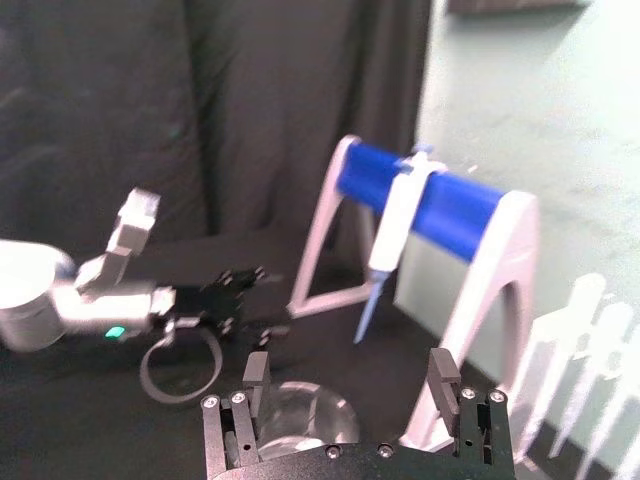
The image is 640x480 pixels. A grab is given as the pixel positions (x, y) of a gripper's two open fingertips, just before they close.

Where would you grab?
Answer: [[133, 387], [200, 407]]

